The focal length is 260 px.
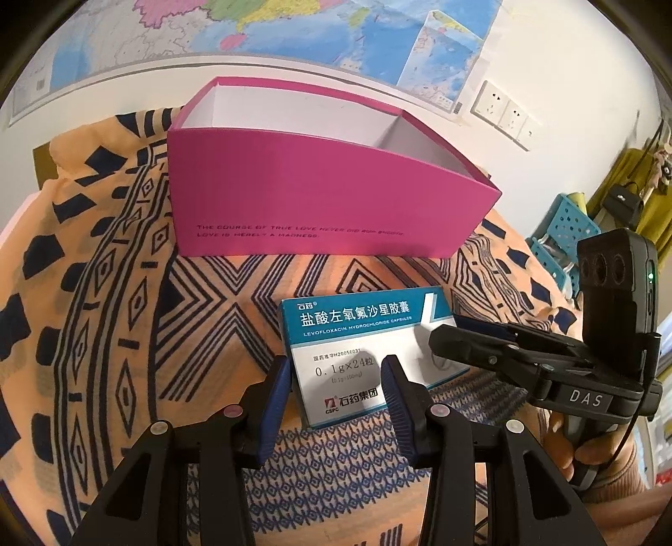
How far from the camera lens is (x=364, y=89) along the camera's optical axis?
0.321 metres

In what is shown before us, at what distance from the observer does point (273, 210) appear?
17.1 cm

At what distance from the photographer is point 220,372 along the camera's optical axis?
0.449ft

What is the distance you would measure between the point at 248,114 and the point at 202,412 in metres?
0.360

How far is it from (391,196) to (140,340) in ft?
0.674

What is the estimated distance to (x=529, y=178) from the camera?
534 mm

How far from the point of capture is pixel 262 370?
14.7cm

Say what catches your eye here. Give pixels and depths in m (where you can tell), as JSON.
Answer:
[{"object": "blue crate", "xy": [563, 234]}, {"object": "map", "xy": [294, 37]}, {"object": "patterned cloth", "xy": [105, 294]}, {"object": "open pink box", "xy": [319, 189], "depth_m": 0.166}]

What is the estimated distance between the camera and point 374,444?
13.5 cm

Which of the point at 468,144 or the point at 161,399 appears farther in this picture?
the point at 468,144

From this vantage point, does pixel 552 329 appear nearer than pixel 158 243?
No

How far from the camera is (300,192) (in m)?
0.164

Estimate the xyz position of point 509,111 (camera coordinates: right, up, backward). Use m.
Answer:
(0.378, 0.405, -0.363)

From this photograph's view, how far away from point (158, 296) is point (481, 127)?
0.618 metres

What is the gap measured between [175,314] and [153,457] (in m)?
0.119

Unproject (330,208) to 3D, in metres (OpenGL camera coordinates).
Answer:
(-0.005, 0.064, -0.183)

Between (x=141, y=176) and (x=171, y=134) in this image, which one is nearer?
(x=171, y=134)

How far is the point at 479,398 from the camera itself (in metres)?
0.174
